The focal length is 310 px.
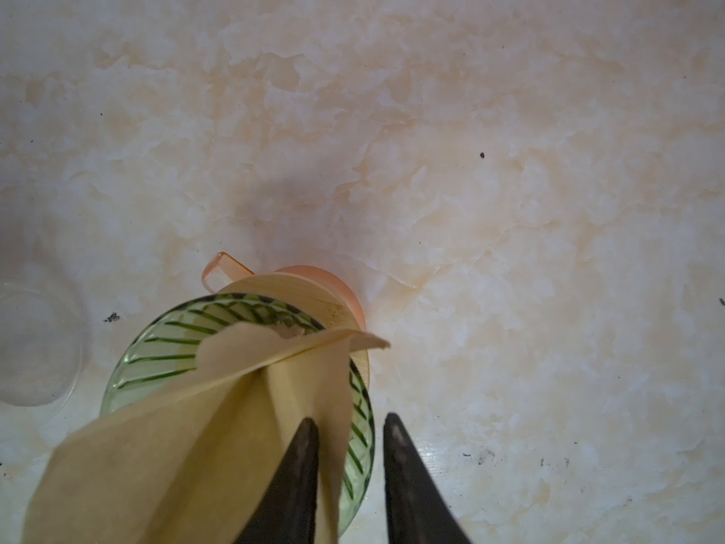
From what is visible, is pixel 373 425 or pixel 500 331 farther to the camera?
pixel 500 331

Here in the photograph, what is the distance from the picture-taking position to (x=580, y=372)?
278mm

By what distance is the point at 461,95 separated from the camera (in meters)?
0.256

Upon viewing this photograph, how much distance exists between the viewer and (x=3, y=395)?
24.1cm

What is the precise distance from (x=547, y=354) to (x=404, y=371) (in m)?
0.125

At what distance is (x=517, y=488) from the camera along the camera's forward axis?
0.919 ft

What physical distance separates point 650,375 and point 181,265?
0.414 meters

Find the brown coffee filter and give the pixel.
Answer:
[189, 425]

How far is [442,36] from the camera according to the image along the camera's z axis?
0.252 meters

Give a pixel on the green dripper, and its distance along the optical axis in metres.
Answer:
[151,343], 0.102 metres

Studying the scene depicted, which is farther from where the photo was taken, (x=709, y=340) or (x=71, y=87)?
(x=709, y=340)

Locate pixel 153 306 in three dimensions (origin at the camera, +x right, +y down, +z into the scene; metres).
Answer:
(-0.175, 0.026, 0.246)

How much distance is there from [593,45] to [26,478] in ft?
1.929

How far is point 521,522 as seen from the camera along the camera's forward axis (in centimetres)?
28.2

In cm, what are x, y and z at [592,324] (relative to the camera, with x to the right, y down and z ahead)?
(19.9, 4.2, 27.7)

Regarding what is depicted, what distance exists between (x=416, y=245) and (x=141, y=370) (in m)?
0.206

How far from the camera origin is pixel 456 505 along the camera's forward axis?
0.277 m

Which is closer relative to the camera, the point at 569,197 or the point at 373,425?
the point at 373,425

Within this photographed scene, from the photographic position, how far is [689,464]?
291 mm
